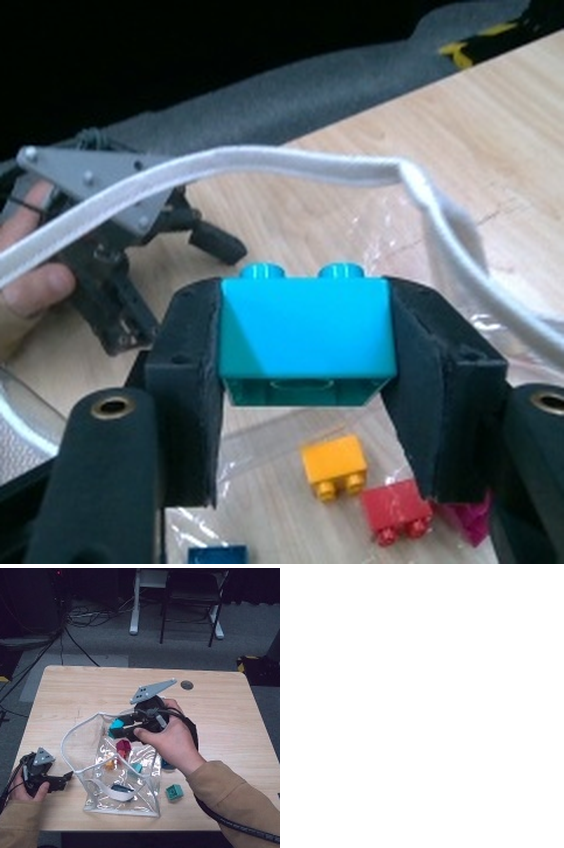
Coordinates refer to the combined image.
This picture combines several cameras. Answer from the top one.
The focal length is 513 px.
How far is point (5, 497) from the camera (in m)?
0.062
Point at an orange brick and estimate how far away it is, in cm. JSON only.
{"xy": [337, 466], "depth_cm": 26.4}
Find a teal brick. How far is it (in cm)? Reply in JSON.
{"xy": [301, 337], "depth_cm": 9.2}
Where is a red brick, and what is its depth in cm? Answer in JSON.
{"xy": [395, 508], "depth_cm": 25.0}
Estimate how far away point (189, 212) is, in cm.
35.8
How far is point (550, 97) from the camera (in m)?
0.442
